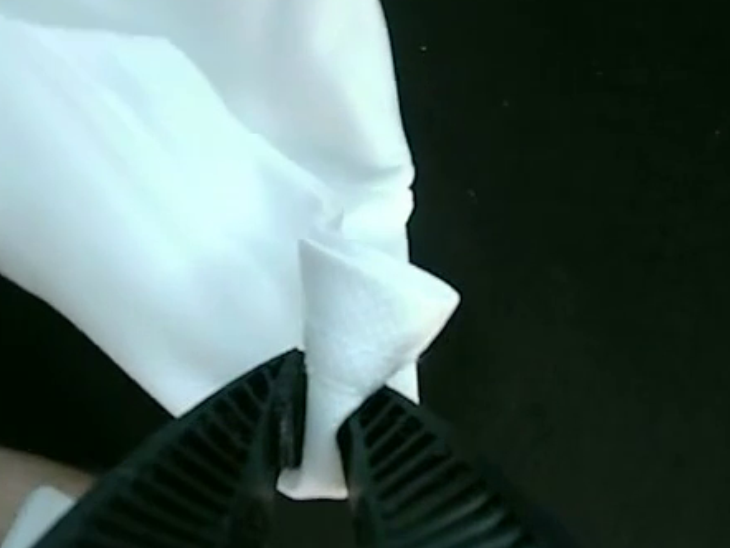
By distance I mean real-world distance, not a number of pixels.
Q1. Kindly provide the distance between the spot at pixel (666, 362) and the spot at pixel (658, 75).
A1. 8.5 centimeters.

Q2. Kindly provide the distance between the spot at pixel (603, 28) and the spot at pixel (230, 420).
A2. 14.9 centimeters.

Q3. Kindly provide the distance between the spot at pixel (651, 157) and the spot at pixel (175, 32).
A3. 13.3 centimeters.

Q4. Quick one: depth of the spot at pixel (230, 420)?
A4. 11.4 centimeters.

Q5. How far into the scene is the spot at pixel (651, 157), counting from the camera?
A5. 21.1 centimeters.

Q6. What's the depth of the spot at pixel (658, 75) in this frame?
A6. 20.6 centimeters.

Q7. What is the distance between the camera and the spot at pixel (603, 28)?
A7. 20.0 centimeters.

Q8. Tell me the distance between the camera and the spot at pixel (666, 362).
A8. 22.7 centimeters.

